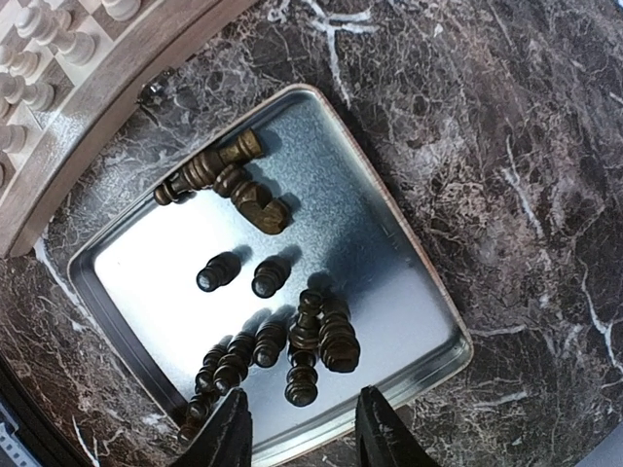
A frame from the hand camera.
left or right of the jaws: the metal tray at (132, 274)

Left

How far does the metal tray lie from the point of view of this shot in centimeters?

16.8 cm

